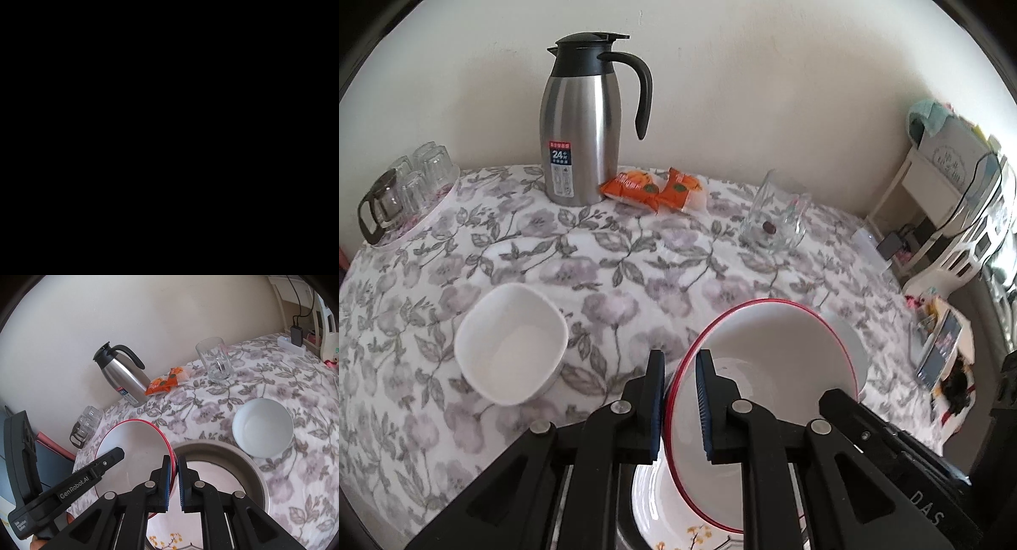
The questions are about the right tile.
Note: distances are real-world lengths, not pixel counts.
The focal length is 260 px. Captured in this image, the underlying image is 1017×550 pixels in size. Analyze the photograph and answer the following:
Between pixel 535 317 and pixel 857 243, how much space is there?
2.090 feet

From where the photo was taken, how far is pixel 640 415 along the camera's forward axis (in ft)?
0.255

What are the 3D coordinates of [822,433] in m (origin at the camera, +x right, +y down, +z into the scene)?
(0.044, 0.043, 0.061)

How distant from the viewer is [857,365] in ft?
0.876

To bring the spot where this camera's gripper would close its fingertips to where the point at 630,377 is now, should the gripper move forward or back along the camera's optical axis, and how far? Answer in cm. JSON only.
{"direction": "forward", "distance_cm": 12.8}

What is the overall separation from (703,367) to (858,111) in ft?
2.143

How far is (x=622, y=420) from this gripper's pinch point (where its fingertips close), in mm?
60

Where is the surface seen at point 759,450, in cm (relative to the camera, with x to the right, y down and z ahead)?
(2.2, 4.3, 5.9)

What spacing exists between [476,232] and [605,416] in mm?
409

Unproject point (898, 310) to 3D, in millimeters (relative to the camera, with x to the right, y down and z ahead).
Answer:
(481, 42, 411)

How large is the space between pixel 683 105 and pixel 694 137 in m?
0.074

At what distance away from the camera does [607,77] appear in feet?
0.829

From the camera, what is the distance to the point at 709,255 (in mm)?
372

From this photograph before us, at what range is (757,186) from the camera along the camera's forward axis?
1.712ft

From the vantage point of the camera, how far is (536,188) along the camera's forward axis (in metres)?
0.396

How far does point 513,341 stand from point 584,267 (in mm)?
131

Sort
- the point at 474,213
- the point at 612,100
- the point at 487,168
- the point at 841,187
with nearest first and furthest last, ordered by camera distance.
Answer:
the point at 612,100, the point at 474,213, the point at 487,168, the point at 841,187

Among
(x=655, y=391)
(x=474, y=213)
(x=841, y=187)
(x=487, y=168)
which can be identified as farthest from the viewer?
(x=841, y=187)

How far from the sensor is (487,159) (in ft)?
1.364

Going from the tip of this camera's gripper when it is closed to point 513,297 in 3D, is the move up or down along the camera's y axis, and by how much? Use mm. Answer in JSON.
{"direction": "up", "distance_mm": 28}

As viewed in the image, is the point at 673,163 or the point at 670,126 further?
the point at 673,163

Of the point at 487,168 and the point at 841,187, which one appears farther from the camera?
the point at 841,187

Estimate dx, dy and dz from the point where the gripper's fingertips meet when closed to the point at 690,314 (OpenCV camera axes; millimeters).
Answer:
(17, -6, 185)

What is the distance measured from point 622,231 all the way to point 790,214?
0.245m

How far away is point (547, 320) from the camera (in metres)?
0.227

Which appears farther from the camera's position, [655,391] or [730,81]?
[730,81]

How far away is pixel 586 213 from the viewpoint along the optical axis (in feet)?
1.245
